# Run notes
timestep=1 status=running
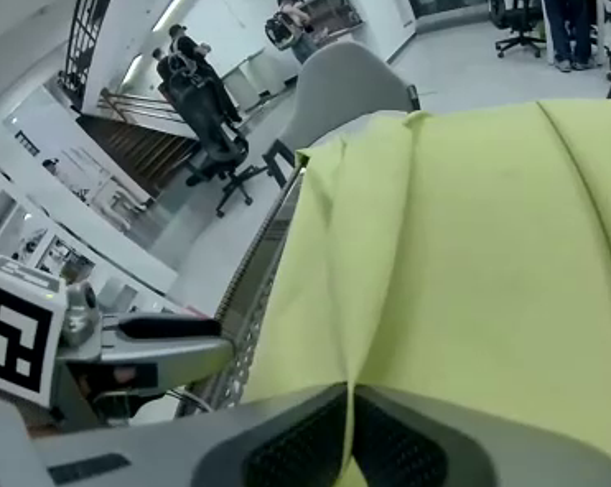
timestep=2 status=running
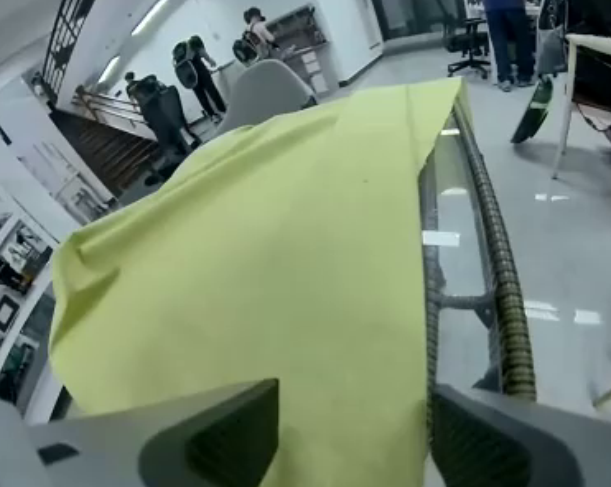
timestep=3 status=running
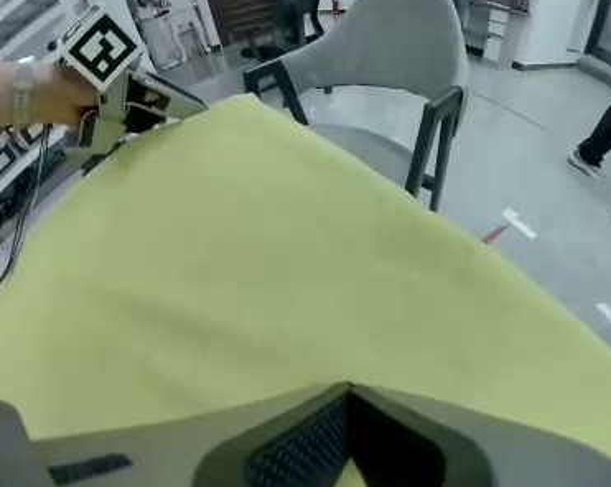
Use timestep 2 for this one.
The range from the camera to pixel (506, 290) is ten centimetres.
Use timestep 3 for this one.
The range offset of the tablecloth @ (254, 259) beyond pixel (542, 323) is seven centimetres.
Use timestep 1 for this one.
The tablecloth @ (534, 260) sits fifteen centimetres from the camera.
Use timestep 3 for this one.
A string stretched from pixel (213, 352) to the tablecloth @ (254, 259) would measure six centimetres.
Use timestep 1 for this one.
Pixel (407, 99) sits sixty-three centimetres from the camera.
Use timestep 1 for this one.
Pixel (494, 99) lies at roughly one hundred thirty-eight centimetres from the camera.
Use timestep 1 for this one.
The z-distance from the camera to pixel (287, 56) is three hundred fifty-two centimetres.
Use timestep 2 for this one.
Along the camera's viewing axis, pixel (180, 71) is three hundred twenty-eight centimetres out.
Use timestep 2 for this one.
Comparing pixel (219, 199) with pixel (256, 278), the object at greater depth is pixel (219, 199).
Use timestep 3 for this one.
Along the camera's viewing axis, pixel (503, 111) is one hundred thirty-nine centimetres out.
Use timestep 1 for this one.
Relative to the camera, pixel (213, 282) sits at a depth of one hundred seventy-five centimetres.
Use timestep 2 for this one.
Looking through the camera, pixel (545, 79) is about seventy centimetres away.
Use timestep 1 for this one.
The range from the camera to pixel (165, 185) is three hundred seventy-five centimetres.
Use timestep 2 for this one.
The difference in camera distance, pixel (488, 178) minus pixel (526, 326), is eight centimetres.
